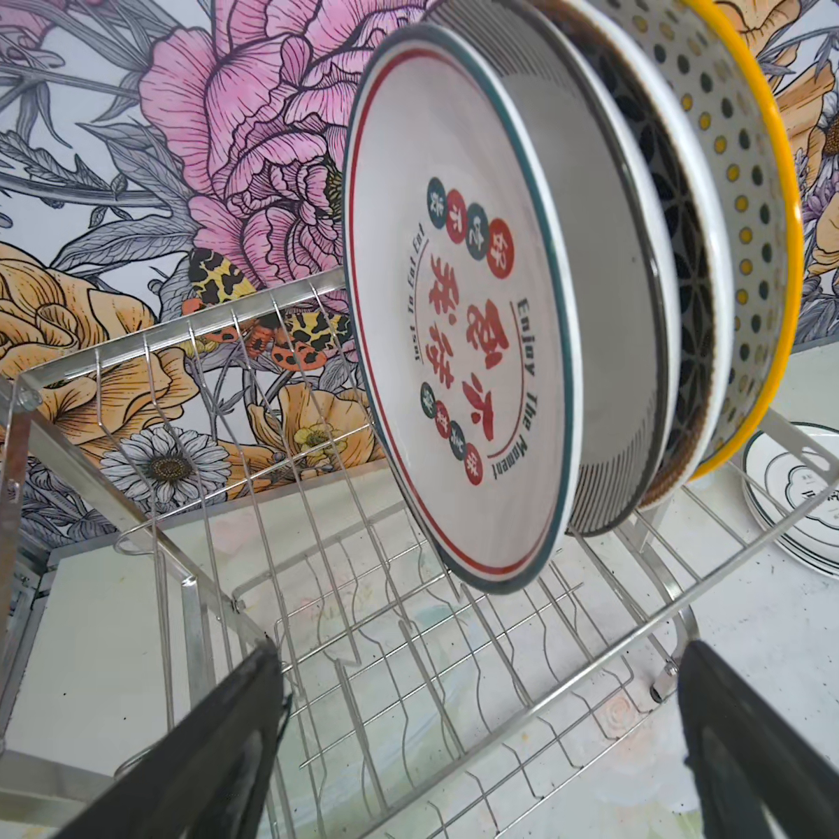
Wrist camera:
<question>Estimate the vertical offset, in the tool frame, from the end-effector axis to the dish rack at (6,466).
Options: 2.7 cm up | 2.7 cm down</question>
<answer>2.7 cm down</answer>
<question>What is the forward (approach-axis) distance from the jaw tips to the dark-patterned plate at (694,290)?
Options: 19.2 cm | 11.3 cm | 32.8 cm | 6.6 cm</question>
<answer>6.6 cm</answer>
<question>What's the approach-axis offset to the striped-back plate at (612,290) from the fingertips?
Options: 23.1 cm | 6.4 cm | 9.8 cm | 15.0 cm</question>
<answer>6.4 cm</answer>
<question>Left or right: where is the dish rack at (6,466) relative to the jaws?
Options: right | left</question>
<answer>left</answer>
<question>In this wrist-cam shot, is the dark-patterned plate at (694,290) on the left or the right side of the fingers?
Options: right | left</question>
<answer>right</answer>
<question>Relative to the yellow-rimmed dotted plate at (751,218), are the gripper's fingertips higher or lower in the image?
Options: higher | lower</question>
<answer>lower</answer>
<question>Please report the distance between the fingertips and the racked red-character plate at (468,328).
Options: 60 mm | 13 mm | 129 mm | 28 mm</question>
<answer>129 mm</answer>
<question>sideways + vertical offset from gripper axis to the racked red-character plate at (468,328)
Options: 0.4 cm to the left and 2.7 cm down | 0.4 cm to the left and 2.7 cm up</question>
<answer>0.4 cm to the left and 2.7 cm up</answer>
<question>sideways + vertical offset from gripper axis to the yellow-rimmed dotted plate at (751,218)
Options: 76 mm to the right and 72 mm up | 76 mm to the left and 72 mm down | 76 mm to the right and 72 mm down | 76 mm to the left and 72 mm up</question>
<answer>76 mm to the right and 72 mm up</answer>
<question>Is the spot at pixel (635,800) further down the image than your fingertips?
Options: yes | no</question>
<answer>yes</answer>
